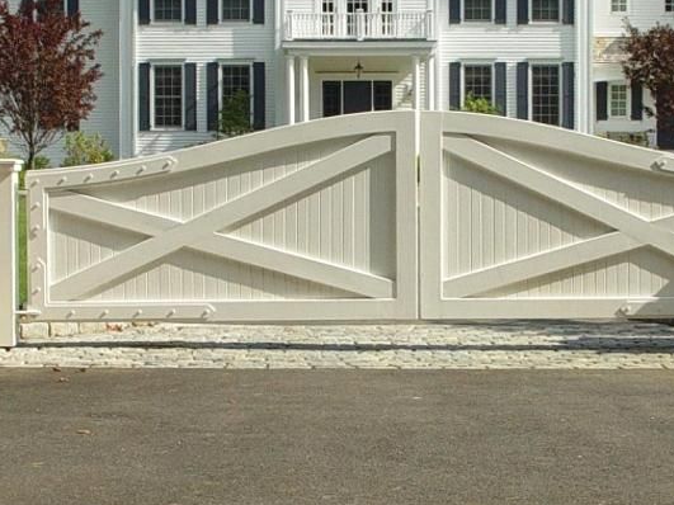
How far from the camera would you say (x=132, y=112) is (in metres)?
44.0

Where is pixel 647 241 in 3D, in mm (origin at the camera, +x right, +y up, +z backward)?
(2261, 77, -11524)

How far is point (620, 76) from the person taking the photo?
44400 mm

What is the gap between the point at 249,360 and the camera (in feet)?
36.9

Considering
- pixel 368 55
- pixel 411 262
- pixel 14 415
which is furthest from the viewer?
pixel 368 55

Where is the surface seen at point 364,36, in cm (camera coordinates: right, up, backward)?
(75, 583, -4288)

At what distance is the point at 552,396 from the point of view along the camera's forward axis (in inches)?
370

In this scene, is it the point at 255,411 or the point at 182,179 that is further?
the point at 182,179

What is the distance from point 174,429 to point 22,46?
32205mm

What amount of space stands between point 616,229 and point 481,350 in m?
1.36

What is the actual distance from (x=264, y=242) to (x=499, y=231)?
1.70 meters

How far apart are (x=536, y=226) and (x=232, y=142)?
2271 mm

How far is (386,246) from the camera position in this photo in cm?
1158

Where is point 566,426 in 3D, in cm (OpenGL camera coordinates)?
(119, -90, -827)

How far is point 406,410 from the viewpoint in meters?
8.87

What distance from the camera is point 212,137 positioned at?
42.5 meters

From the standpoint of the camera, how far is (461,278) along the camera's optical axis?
1152 cm

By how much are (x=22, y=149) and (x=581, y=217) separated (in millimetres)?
31975

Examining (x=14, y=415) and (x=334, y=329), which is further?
(x=334, y=329)

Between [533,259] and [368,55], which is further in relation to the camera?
[368,55]

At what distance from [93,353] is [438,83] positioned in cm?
3238

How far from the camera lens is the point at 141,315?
1162cm

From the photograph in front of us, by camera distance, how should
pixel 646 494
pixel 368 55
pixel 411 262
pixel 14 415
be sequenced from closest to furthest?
pixel 646 494
pixel 14 415
pixel 411 262
pixel 368 55
